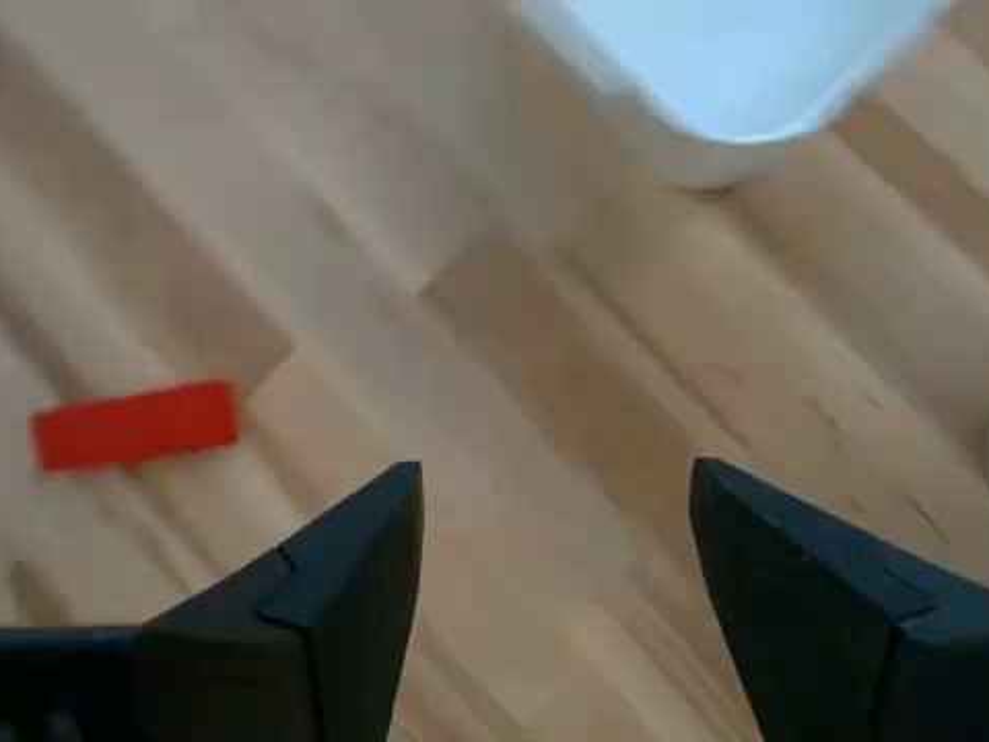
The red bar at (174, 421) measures 0.026 m across.
